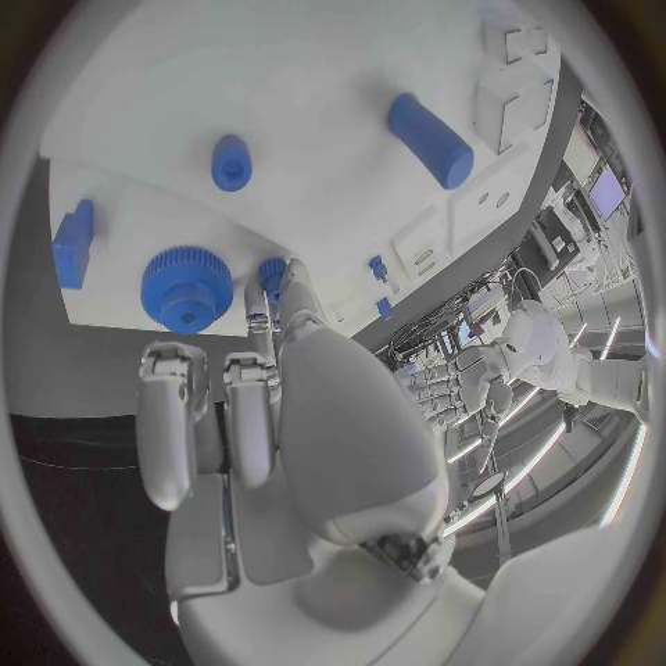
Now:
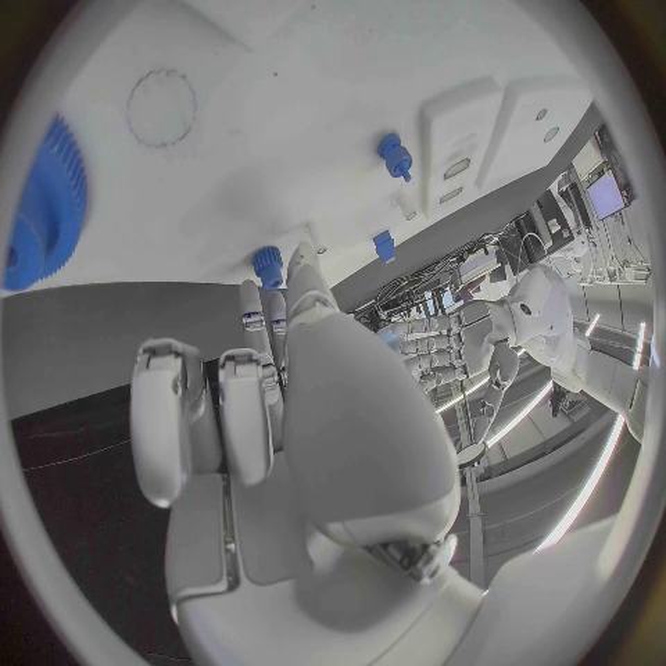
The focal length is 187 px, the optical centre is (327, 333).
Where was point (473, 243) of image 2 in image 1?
[475, 283]
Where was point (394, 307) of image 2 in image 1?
[409, 349]
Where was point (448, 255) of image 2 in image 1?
[452, 298]
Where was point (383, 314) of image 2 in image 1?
[398, 356]
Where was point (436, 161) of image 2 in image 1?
[406, 259]
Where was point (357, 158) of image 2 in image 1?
[356, 271]
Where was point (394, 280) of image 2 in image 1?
[404, 326]
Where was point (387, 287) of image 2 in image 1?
[399, 333]
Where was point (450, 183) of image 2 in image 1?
[422, 264]
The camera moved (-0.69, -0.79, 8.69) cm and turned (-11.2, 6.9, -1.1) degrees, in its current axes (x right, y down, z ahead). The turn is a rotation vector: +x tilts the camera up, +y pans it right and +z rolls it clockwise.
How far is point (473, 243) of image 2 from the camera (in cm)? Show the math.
Same point in image 1: (475, 283)
Lens distortion: too large to triangulate
Depth ≈ 44.0 cm
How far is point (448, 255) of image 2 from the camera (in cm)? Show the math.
Same point in image 1: (452, 298)
Lens distortion: too large to triangulate
Depth ≈ 46.2 cm
